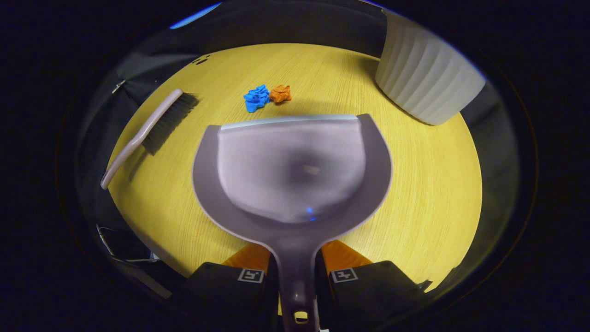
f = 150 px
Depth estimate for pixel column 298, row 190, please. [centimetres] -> Roughly 14.7 centimetres from the viewpoint.
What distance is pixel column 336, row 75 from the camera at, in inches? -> 8.7 inches or so.
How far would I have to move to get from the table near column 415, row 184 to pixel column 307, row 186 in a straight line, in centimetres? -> 14.3 centimetres or so.
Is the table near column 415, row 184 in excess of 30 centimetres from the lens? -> No
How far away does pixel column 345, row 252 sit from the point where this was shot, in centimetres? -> Looks like 9.1 centimetres.
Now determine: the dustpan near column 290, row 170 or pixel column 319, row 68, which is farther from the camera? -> It's pixel column 319, row 68.
